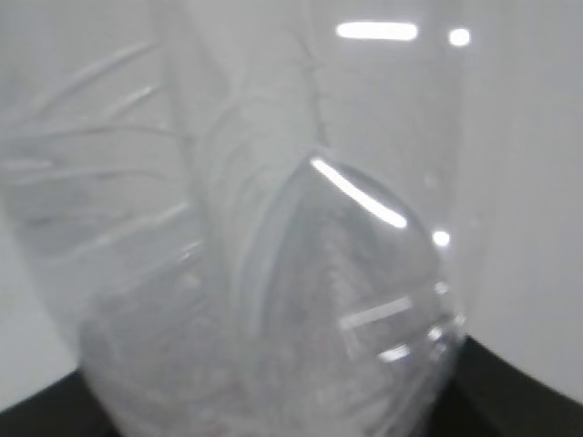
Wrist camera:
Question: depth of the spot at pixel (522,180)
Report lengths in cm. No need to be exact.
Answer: about 29 cm

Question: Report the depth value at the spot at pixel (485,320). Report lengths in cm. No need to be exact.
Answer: about 27 cm

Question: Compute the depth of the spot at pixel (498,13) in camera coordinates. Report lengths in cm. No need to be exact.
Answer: about 32 cm

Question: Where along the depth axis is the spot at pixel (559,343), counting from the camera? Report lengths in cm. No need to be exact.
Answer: about 26 cm

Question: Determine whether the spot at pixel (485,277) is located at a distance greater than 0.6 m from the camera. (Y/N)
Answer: N

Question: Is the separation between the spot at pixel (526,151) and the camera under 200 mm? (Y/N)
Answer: N

